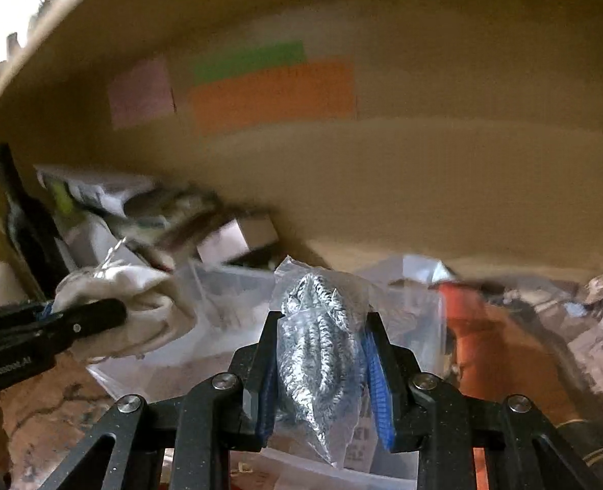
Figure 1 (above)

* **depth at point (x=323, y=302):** 4 inches
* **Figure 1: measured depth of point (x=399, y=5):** 9 inches
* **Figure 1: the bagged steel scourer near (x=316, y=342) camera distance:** 4 inches
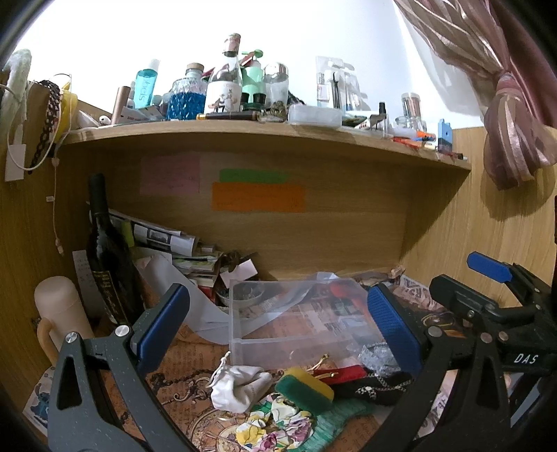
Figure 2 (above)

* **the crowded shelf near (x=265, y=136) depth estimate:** 10 inches
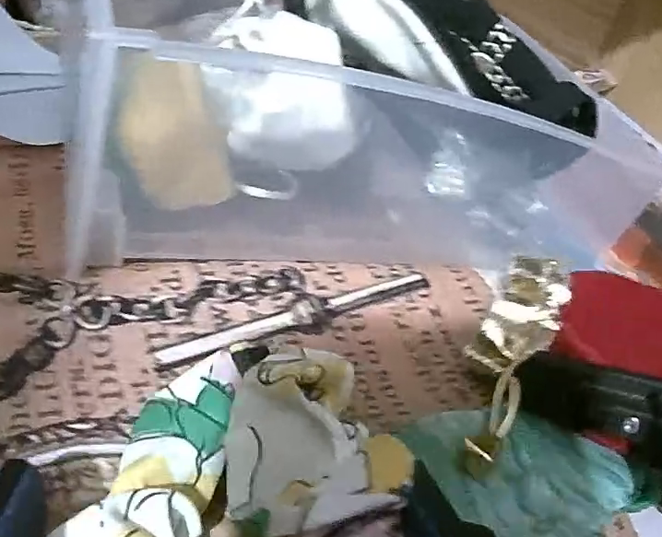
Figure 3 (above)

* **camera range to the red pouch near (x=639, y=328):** 7 inches
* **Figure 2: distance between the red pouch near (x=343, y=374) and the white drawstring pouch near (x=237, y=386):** 5 inches
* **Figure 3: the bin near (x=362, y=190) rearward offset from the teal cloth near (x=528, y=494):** 2 inches
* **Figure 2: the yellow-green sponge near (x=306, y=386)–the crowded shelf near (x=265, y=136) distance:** 12 inches
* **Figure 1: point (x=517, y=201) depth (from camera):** 11 inches
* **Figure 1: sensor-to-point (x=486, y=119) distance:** 10 inches
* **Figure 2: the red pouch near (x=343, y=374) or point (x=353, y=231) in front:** the red pouch near (x=343, y=374)
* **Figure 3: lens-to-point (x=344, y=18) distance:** 8 inches
